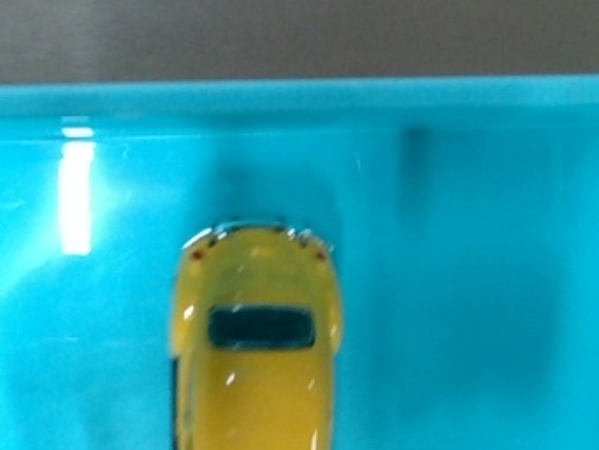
Seen from the camera, the surface at (591, 132) lies at a depth of 0.193 metres.
The camera is separated from the car at (252, 405) by 0.154 metres.
Comparing the tray wall at (213, 102) with the surface at (573, 355), the object at greater depth is the surface at (573, 355).
The z-distance from the camera to the surface at (71, 185) is 0.180 metres.
